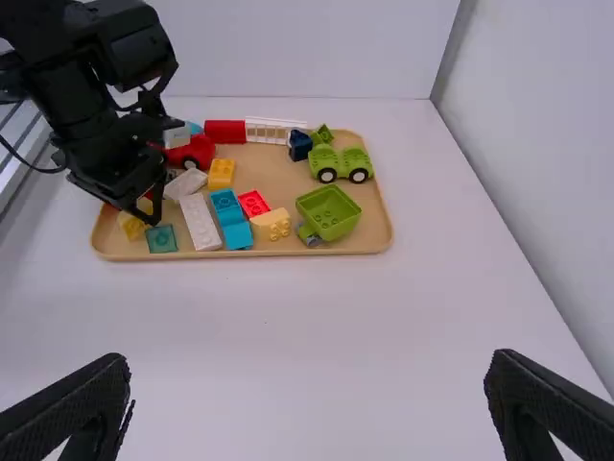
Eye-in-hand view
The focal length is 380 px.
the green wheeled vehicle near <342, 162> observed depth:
0.57 m
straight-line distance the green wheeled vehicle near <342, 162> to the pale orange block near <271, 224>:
0.17 m
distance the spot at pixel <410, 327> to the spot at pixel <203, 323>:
0.23 m
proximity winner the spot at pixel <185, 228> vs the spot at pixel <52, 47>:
the spot at pixel <52, 47>
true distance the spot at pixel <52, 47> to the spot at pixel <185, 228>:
0.25 m
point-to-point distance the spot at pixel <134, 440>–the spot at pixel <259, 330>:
0.15 m
